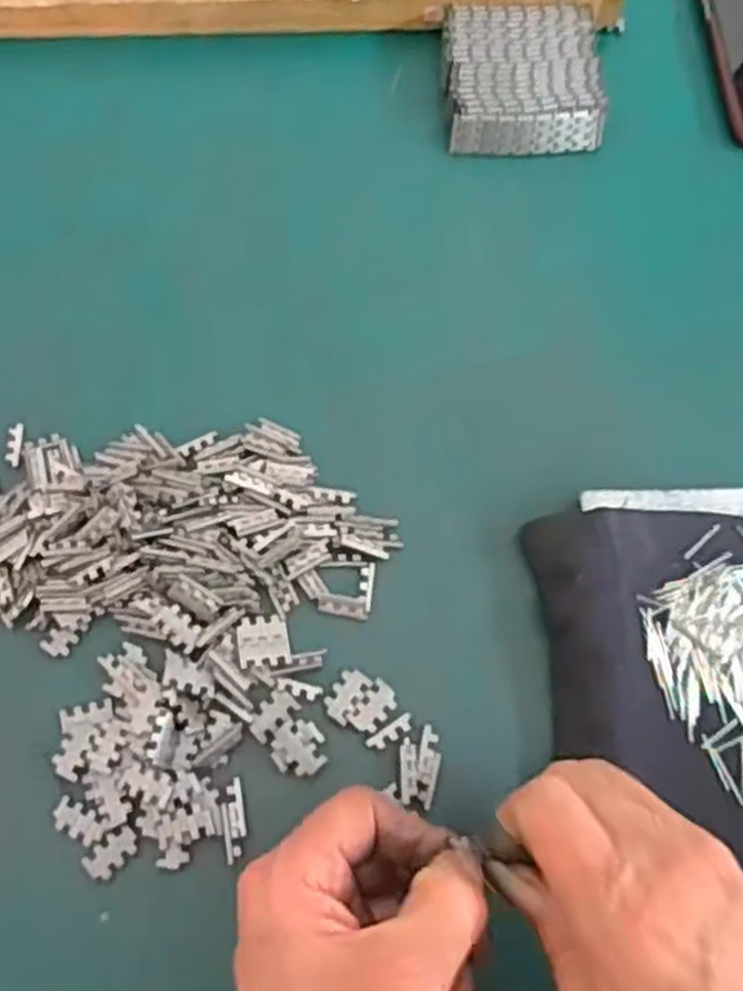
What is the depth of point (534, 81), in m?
0.474
